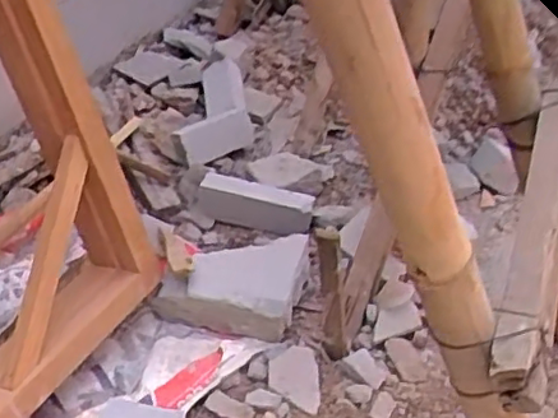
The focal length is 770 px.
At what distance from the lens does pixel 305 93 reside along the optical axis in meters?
1.805

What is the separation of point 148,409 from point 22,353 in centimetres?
19.9

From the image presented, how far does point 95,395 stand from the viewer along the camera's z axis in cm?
117.2

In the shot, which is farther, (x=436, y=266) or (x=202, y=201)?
(x=202, y=201)

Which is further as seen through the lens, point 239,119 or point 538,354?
point 239,119

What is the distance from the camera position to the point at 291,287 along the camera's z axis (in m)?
1.240

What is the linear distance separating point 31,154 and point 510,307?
113.6 cm

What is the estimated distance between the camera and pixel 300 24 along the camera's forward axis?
2.080 metres

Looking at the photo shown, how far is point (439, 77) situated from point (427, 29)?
0.083 metres

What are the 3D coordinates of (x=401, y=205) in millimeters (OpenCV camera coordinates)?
(110, -3, 694)

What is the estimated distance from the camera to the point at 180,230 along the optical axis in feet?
4.857

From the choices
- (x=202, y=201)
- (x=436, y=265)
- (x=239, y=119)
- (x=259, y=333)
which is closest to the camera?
(x=436, y=265)

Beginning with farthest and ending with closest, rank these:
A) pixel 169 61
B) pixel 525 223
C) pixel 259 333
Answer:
pixel 169 61, pixel 259 333, pixel 525 223

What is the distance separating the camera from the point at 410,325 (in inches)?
49.30

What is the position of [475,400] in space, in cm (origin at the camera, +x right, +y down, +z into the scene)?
(18.7, 18.3, 73.9)

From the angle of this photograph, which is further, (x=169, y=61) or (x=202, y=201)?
(x=169, y=61)

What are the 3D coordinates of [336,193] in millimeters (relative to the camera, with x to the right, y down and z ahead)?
(115, -32, 1551)

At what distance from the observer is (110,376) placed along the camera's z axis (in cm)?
120.0

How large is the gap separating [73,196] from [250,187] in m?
0.398

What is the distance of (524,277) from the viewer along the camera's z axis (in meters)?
0.733

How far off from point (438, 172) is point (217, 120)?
1124 millimetres

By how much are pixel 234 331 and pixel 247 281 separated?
85 mm

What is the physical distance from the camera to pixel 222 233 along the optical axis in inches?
58.34
